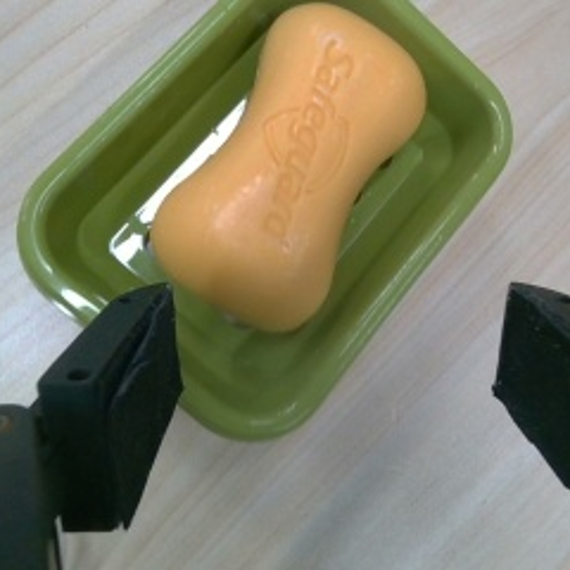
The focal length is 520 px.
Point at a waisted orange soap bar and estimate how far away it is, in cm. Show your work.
Pixel: (250, 219)
Edges: (213, 302), (377, 32)
Span in pixels = sqrt((377 - 213)^2 + (302 - 32)^2) = 316 px
Real span ≈ 8.4 cm
Distance = focal length * real span / span in pixels = 520 * 8.4 / 316 = 13.8 cm
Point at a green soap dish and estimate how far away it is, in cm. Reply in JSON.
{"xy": [260, 376], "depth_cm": 16.0}
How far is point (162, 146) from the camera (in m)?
0.163
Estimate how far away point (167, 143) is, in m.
0.163
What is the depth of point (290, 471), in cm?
16.9
